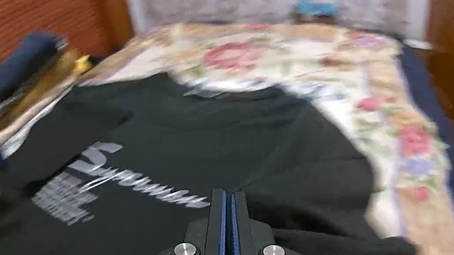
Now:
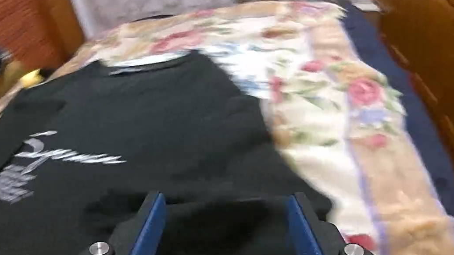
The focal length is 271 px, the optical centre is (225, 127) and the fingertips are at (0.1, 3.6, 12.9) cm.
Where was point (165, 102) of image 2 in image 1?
[250, 144]
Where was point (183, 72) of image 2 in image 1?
[266, 109]
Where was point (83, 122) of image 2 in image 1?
[154, 144]
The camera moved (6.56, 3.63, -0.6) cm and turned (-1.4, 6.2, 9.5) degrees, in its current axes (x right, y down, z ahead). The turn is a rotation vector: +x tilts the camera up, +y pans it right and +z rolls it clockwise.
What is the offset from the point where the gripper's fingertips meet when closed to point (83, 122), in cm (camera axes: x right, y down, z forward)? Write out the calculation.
Same point in image 1: (154, 144)
Lens distortion: too large to triangulate
Estimated depth ≈ 30.6 cm
Right of the camera ≈ -17.8 cm
Down from the camera ≈ -0.6 cm
Offset = (right, down, depth) − fingertips = (-17.8, -0.6, 30.6) − (0.1, 3.6, 12.9) = (-17.9, -4.2, 17.7) cm
If I closed now, would that point be between the fingertips? no
